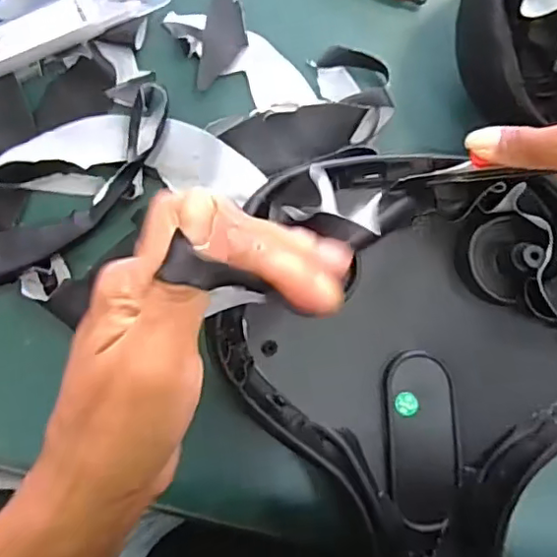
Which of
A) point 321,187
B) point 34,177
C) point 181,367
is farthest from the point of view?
point 34,177

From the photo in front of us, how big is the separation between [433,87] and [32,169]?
0.23 m

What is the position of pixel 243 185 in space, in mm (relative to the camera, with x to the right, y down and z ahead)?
(-20, -52, 318)

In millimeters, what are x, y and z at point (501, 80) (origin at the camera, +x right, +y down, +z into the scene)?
(109, -99, 287)

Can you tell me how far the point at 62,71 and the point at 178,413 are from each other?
22.7cm

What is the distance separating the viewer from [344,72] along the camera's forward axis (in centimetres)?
33.1

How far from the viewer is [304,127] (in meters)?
0.32

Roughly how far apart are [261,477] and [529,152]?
0.938 ft

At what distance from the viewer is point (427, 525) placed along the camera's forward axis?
0.946ft

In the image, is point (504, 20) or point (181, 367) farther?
point (504, 20)

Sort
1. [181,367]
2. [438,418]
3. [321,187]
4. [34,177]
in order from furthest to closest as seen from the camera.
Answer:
[34,177] > [438,418] > [321,187] > [181,367]

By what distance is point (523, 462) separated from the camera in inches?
10.91

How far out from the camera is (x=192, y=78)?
32.3 cm

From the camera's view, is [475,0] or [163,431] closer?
[163,431]

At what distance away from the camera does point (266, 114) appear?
32.5cm

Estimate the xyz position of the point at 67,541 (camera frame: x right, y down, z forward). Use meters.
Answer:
(-0.071, 0.086, 0.206)

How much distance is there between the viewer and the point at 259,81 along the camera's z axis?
326 mm

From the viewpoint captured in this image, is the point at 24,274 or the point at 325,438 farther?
the point at 24,274

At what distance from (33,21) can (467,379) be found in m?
0.29

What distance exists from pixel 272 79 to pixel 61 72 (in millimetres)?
122

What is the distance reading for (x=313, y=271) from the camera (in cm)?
20.2

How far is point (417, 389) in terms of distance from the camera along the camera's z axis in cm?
28.4

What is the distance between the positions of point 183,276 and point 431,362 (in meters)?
0.15
